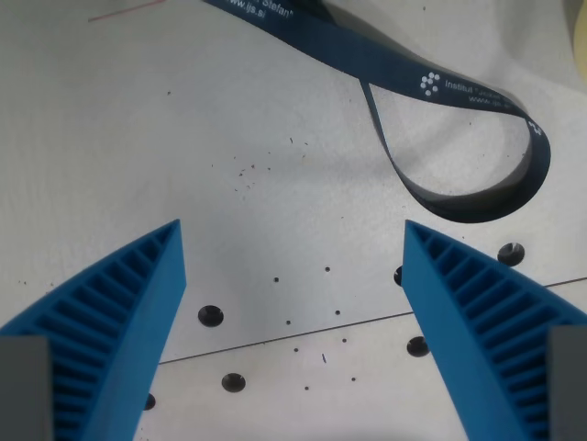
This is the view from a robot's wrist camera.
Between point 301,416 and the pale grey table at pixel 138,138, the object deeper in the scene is point 301,416.
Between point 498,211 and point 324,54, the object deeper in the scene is point 498,211.
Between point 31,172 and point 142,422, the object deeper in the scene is point 142,422.
